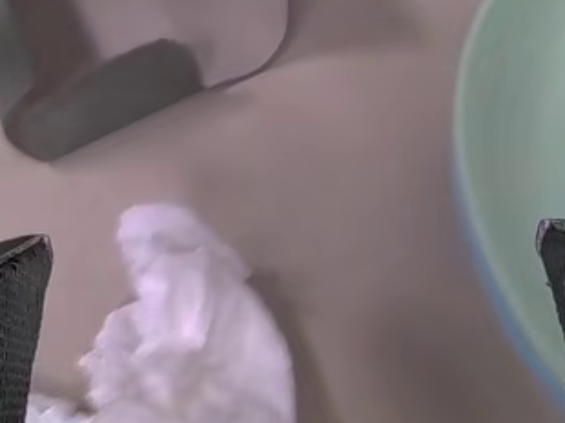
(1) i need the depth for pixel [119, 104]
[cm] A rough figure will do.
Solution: Approximately 22 centimetres
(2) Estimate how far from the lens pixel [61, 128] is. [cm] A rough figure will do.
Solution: Approximately 22 centimetres
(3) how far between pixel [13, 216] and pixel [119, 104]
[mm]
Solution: Approximately 47 millimetres
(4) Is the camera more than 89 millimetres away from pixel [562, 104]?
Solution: Yes
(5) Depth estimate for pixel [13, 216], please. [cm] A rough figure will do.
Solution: Approximately 21 centimetres
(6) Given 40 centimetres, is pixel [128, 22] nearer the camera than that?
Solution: Yes
